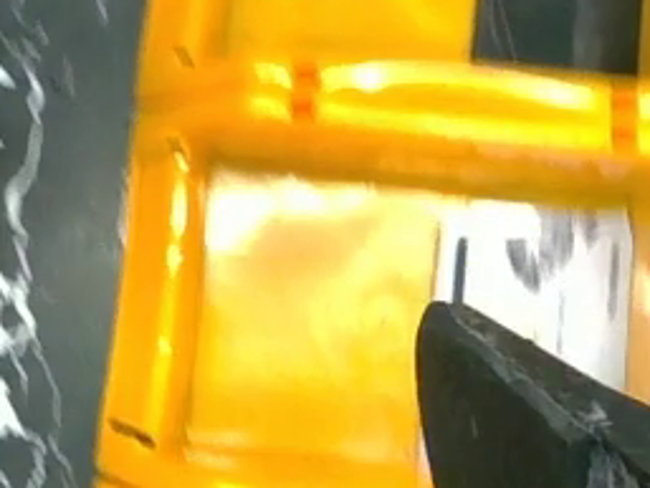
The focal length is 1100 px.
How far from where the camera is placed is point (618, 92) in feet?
1.040

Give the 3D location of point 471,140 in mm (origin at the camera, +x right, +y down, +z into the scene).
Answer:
(40, -29, 317)

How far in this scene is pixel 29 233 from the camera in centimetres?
38.7

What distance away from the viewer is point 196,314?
37.1 centimetres

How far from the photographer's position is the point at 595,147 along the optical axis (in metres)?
0.316

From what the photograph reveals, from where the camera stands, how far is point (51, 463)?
38.1cm

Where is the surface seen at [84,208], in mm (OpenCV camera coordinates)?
(-87, -13, 388)

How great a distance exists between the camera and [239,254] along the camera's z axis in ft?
1.263

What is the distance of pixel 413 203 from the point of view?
38.8 cm

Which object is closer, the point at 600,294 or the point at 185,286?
the point at 185,286

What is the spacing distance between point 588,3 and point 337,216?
0.376ft

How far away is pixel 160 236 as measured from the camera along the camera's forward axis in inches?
13.67

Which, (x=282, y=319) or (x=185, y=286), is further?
(x=282, y=319)

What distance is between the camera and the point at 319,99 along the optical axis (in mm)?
314

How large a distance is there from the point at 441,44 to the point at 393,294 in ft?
0.295

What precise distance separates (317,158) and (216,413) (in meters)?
0.095

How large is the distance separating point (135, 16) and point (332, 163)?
0.094 m

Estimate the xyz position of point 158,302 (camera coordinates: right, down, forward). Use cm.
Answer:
(-5.4, 1.8, 34.4)

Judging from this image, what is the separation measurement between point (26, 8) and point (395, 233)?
15.8cm
